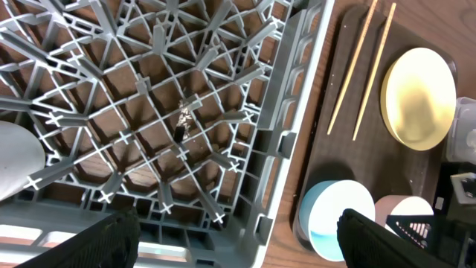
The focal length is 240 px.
If I tell the robot to shift its gripper leftward in the camera frame, will that help it reach the wooden chopstick located at (361, 115)?
no

Is the wooden chopstick located at (361, 115)'s pixel x-coordinate greater than half the image width?
yes

